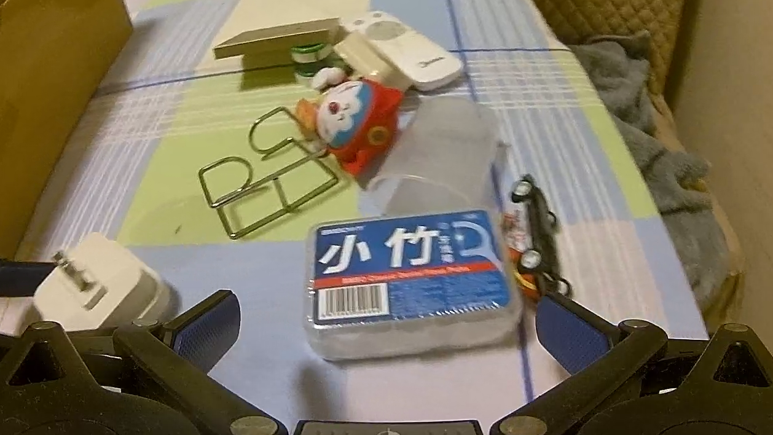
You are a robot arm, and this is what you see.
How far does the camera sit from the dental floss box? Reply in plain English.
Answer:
Seen from the camera, the dental floss box lies at a depth of 7 in.
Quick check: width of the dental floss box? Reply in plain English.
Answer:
The dental floss box has a width of 3 in.
